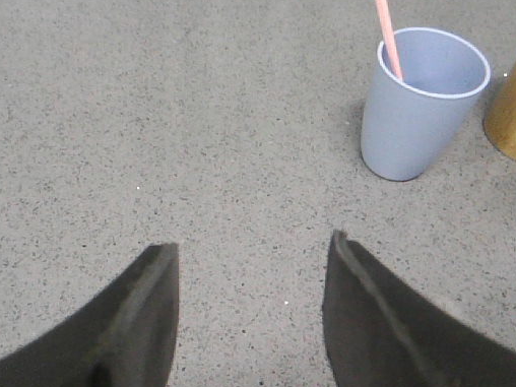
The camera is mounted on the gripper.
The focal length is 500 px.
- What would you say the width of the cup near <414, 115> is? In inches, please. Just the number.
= 2.8
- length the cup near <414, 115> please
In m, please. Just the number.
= 0.119
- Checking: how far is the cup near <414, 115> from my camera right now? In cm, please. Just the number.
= 34.3
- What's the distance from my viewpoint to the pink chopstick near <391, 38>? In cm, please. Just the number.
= 36.1
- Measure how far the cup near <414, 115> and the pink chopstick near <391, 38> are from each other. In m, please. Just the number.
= 0.061
